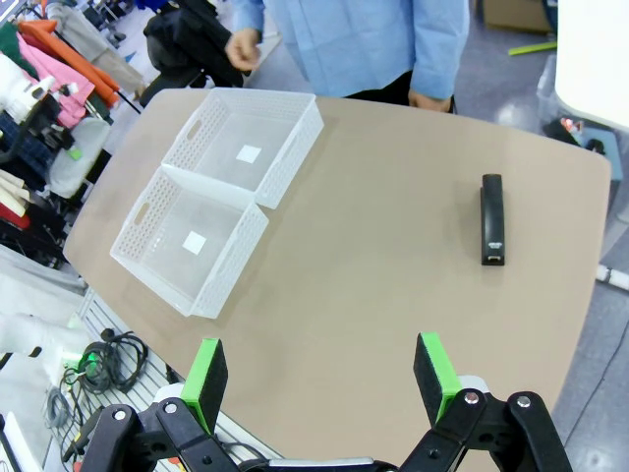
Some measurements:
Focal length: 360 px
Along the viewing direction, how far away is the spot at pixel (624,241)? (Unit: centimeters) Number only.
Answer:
106.1
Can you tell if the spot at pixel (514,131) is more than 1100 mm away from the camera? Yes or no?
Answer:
No
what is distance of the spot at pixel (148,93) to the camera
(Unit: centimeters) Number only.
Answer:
210.9
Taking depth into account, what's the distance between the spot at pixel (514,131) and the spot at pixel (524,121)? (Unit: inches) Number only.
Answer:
49.0
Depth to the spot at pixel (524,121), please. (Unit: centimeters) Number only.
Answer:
144.7
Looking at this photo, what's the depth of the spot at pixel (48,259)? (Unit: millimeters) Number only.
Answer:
2292
